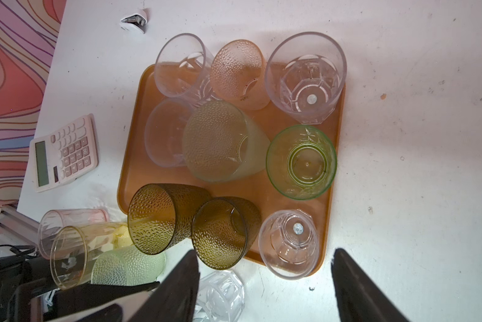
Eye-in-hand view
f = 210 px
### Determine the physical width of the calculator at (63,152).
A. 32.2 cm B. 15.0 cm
B.

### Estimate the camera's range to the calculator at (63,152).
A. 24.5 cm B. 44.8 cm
B.

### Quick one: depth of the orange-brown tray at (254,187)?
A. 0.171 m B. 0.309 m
B.

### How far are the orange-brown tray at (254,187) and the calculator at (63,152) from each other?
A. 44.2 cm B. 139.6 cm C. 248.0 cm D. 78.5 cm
A.

